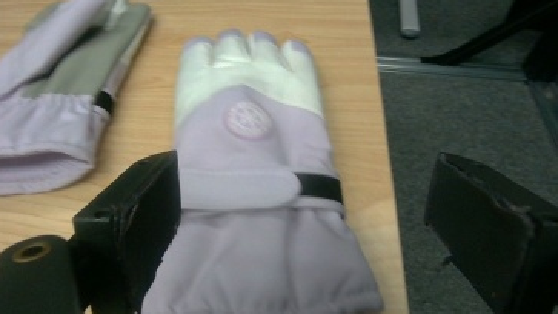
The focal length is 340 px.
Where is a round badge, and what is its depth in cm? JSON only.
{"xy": [249, 122], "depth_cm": 19.4}
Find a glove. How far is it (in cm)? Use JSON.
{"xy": [22, 136], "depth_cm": 20.9}
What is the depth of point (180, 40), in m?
0.329
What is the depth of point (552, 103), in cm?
106.3
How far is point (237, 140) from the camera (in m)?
0.188
